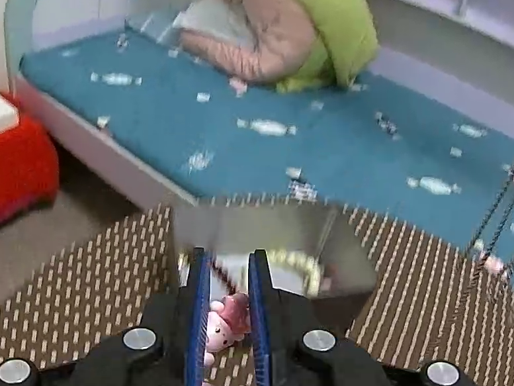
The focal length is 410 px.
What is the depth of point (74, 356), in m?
0.254
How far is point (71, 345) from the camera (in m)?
0.260
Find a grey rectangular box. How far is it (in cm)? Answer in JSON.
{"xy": [313, 230], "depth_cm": 35.2}
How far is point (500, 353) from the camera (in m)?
0.290
